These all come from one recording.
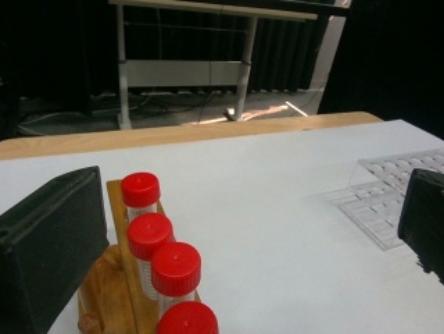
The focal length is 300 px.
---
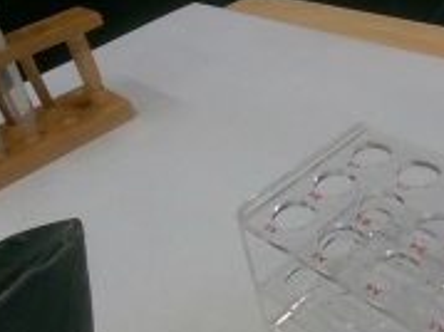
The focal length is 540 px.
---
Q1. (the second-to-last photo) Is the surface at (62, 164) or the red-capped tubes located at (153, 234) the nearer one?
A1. The red-capped tubes located at (153, 234).

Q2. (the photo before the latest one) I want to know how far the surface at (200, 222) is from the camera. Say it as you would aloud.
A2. Thirty-three centimetres.

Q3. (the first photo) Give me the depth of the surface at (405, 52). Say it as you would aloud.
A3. One hundred twenty-two centimetres.

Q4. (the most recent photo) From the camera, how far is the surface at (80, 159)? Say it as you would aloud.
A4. Forty-two centimetres.

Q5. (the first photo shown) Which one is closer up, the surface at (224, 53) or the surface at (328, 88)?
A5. The surface at (328, 88).

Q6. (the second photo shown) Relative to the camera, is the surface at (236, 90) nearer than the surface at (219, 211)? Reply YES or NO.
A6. NO.

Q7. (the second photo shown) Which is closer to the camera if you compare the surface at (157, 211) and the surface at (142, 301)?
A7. The surface at (142, 301).

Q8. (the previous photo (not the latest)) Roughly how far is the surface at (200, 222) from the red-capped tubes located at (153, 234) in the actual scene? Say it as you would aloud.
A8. Twenty centimetres.

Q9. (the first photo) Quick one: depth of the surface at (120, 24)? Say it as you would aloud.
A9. One hundred forty-seven centimetres.

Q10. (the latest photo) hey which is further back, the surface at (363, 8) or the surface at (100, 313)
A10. The surface at (363, 8).

